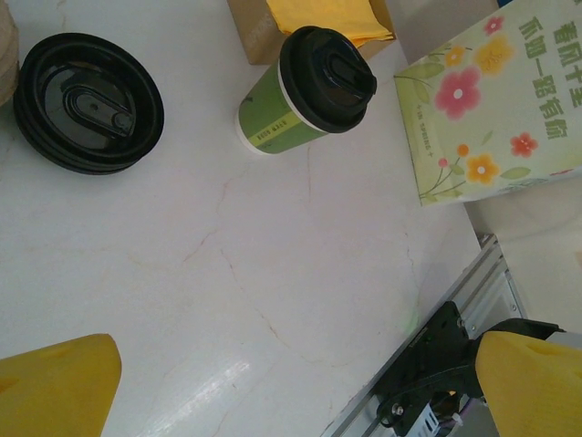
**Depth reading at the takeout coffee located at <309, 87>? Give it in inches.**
10.4 inches

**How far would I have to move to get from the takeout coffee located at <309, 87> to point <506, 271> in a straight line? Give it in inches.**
23.1 inches

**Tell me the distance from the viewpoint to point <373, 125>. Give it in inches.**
19.6 inches

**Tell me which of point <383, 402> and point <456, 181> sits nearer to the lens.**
point <383, 402>

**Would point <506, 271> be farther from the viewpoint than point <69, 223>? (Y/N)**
Y

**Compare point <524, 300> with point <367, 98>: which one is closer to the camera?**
point <367, 98>

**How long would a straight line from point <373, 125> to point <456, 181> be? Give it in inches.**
5.4 inches

